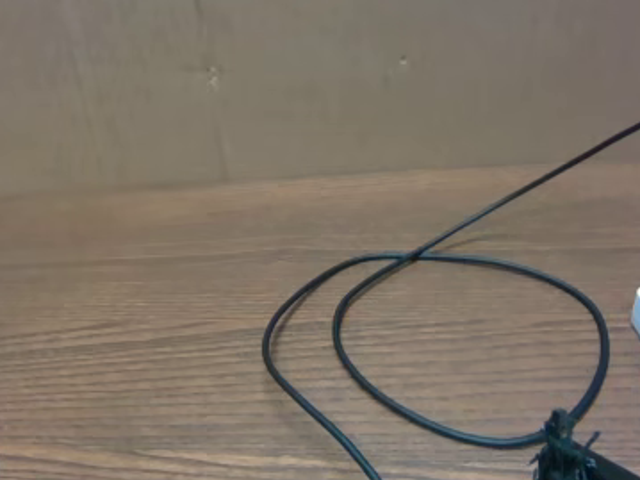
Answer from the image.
Comparing how far pixel column 61, row 204 and pixel column 357, row 343 are from the camera, the farther is pixel column 61, row 204.
Comparing how far pixel column 557, row 175 and pixel column 510, row 148 are from the camera, the farther is pixel column 510, row 148.
By my estimate, pixel column 343, row 223 is 54 cm from the camera.
The picture puts pixel column 368, row 2 at a depth of 56 cm.
The depth at pixel column 68, row 59 is 59 cm.
Pixel column 357, row 343 lies at a distance from pixel column 510, row 148 of about 32 cm.
